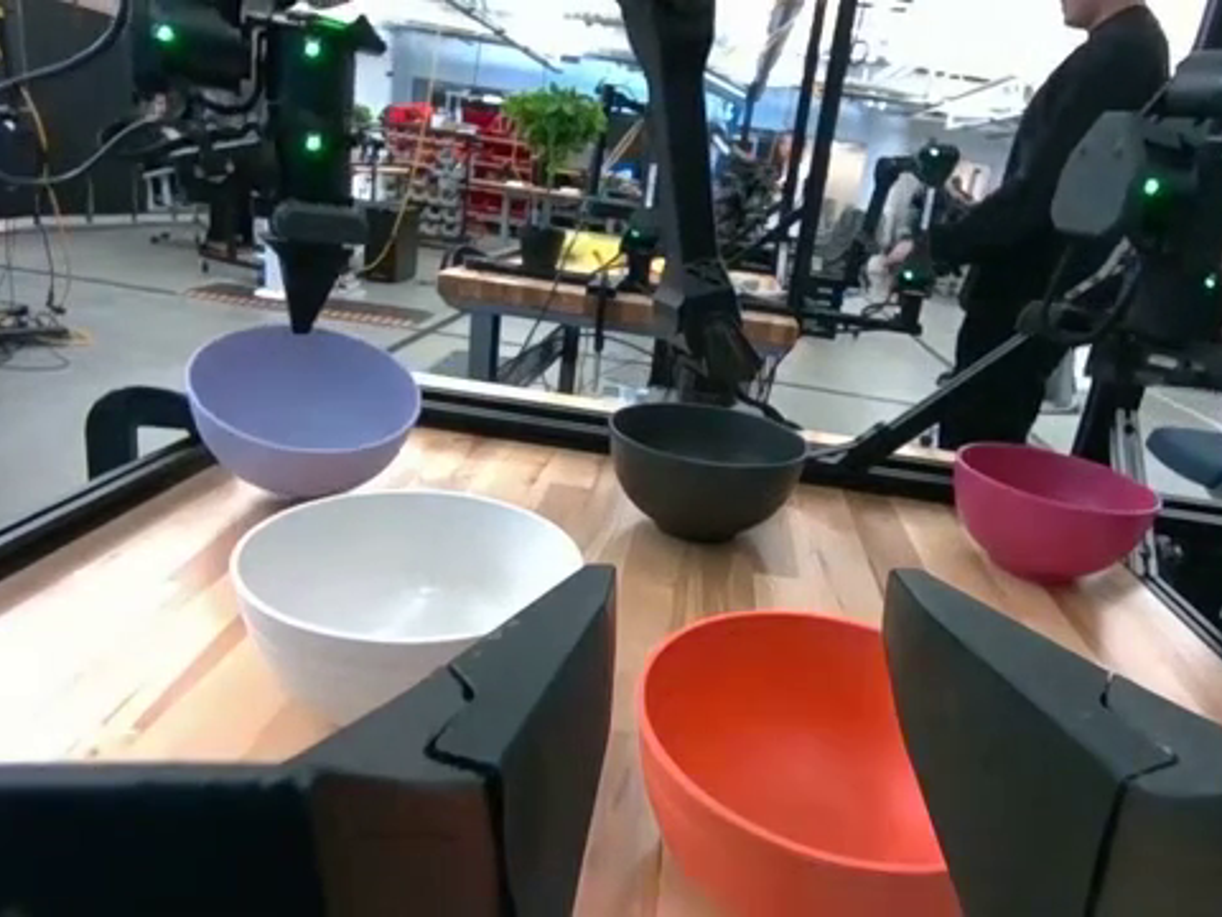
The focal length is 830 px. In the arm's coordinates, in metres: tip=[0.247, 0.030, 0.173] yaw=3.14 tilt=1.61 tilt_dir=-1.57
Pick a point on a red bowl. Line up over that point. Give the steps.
Red bowl: at (800, 750)
Spot straight below the gripper: below the image
Gap right in the image ≈ 0.064 m
Gap up in the image ≈ 0.220 m
Image right, in the arm's axes = (cos(yaw), sin(yaw)) = (cos(3.14), sin(3.14)) = (-1.000, 0.002)
Image up, in the arm's axes = (-sin(yaw), cos(yaw)) = (-0.002, -1.000)
Move = gap right * image right + gap up * image up = 0.064 * (-1.000, 0.002) + 0.220 * (-0.002, -1.000) = (-0.064, -0.220) m
Target = tip + move = (0.247, 0.030) + (-0.064, -0.220) = (0.183, -0.190) m
Distance to move = sqrt((-0.064)^2 + (-0.220)^2) = 0.229 m
Already lined up (within 0.02 m)? 0.229 >= 0.02, so no
